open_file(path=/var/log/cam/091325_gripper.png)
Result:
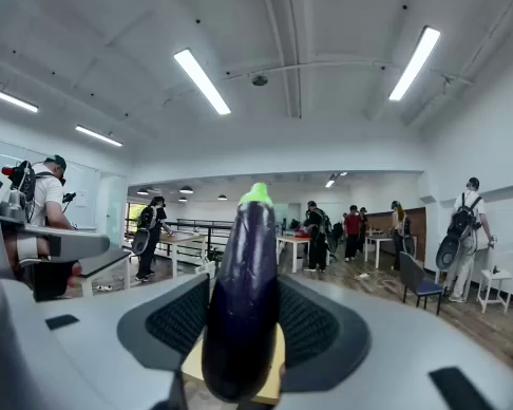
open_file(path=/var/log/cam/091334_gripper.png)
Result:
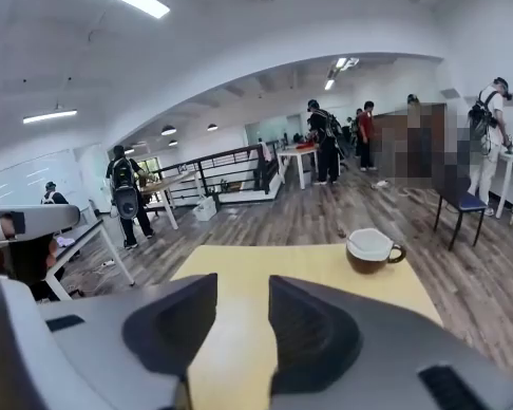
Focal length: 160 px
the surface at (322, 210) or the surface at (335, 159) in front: the surface at (322, 210)
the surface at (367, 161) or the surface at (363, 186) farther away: the surface at (367, 161)
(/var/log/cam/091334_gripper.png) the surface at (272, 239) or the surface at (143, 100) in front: the surface at (272, 239)
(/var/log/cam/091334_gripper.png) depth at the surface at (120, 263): 1.33 m
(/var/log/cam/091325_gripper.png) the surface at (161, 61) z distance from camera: 1.92 m
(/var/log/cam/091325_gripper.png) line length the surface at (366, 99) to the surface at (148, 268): 5.57 m
